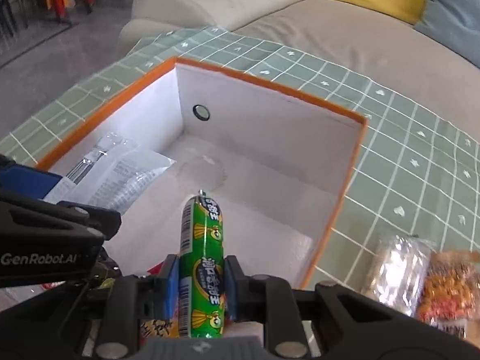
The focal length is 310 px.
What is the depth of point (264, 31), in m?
0.611
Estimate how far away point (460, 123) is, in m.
0.407
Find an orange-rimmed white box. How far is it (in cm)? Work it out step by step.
Pixel: (273, 153)
Endpoints: (169, 253), (226, 69)
Apparent span = √((226 - 169)² + (253 - 69)²) = 193 px
Actual span ≈ 19.7 cm
Depth = focal length · actual span / apparent span = 310 · 19.7 / 193 = 31.6 cm
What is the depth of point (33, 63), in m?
1.581
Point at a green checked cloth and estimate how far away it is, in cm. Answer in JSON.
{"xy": [423, 179], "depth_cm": 33.8}
